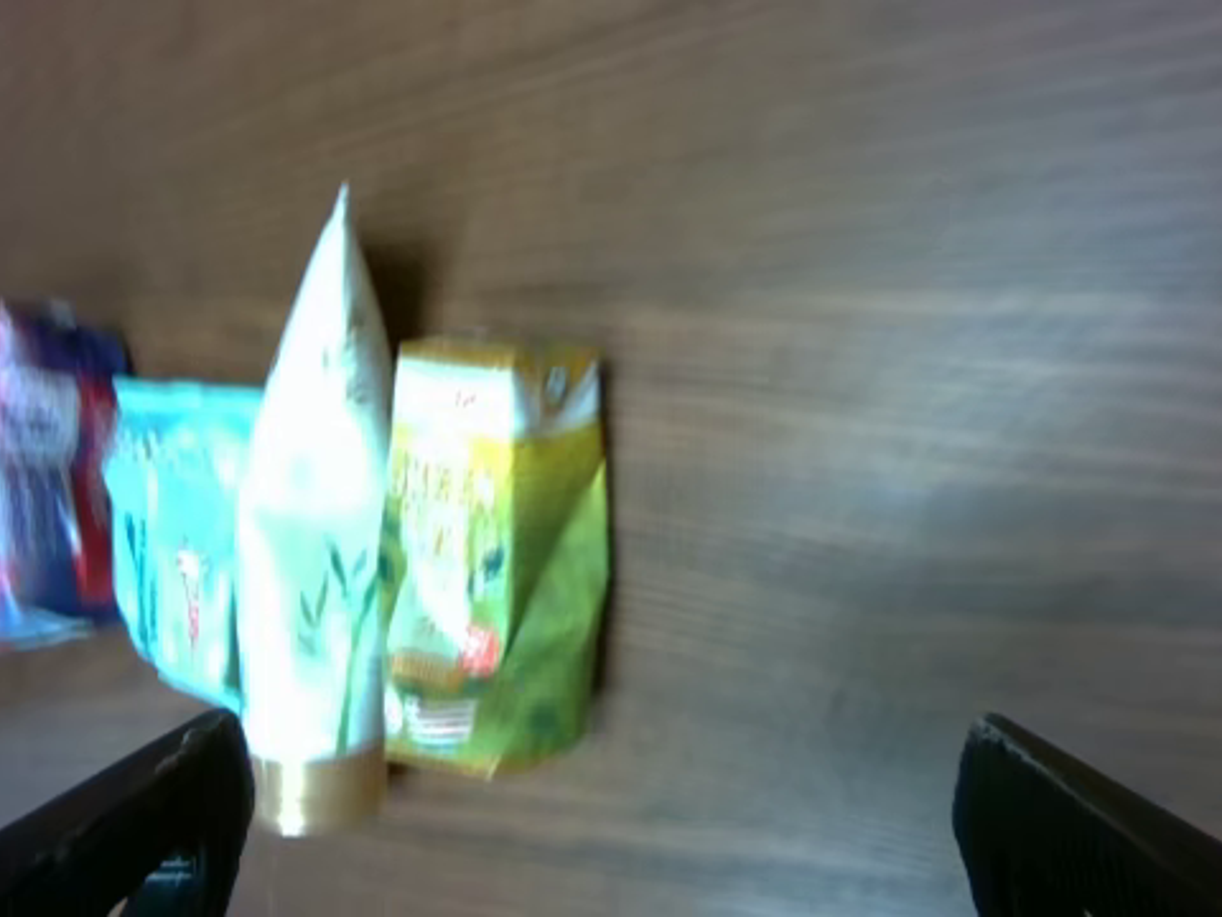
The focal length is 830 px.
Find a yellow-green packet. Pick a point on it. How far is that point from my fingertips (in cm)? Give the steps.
Where the fingertips would meet: pixel (596, 758), depth ≈ 9.5 cm
Yellow-green packet: pixel (495, 561), depth ≈ 24.7 cm
Ahead = object depth - fingertip depth = 24.7 - 9.5 = 15.2 cm
Right of the fingertips ≈ -3.1 cm
Down from the fingertips ≈ -0.3 cm
Straight-line distance = sqrt(ahead^2 + right^2 + down^2) = sqrt(15.2^2 + (-3.1)^2 + (-0.3)^2) = 15.5 cm
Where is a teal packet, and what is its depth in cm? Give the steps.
Position in the image: (174, 469)
Opposite edges: (166, 679), (186, 384)
Apparent size = sqrt((186 - 166)^2 + (679 - 384)^2) = 296 px
Real size ≈ 11.9 cm
Depth = focal length * real size / apparent size = 830 * 11.9 / 296 = 33.4 cm
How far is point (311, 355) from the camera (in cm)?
26.8
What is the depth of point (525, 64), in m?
0.292
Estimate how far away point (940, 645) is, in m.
0.231
